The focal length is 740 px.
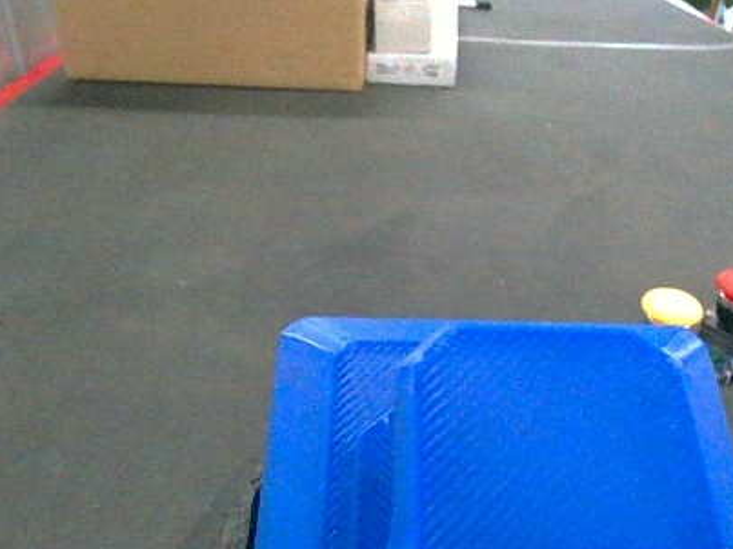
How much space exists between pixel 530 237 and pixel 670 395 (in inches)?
26.98

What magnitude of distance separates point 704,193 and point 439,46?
533 mm

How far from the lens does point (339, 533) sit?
0.227 ft

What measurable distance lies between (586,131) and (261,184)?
18.20 inches

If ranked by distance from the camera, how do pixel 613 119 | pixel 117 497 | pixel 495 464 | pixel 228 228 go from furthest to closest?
1. pixel 613 119
2. pixel 228 228
3. pixel 117 497
4. pixel 495 464

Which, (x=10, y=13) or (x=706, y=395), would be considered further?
(x=10, y=13)

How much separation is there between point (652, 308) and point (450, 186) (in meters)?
0.392

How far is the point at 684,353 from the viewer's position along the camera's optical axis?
0.243 feet

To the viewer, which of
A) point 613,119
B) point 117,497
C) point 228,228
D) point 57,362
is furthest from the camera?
point 613,119

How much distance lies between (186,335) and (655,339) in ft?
1.789

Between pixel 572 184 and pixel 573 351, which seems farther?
pixel 572 184

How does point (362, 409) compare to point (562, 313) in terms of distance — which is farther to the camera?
point (562, 313)

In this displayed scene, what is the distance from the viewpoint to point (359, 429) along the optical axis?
0.238 feet

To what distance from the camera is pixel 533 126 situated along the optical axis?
1025mm

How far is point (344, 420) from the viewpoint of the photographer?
7.3cm

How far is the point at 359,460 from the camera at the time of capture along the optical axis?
0.071 meters

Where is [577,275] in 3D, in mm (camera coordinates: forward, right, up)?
(677, 196, -1)

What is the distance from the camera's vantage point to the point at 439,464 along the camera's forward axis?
6.5cm

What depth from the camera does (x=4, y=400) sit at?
0.524 metres

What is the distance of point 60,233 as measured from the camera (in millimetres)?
741

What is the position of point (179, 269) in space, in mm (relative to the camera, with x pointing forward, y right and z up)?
(680, -171, 4)

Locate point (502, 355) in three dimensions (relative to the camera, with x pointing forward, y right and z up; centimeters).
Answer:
(7.3, 1.4, -0.8)

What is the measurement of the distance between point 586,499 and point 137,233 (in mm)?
722
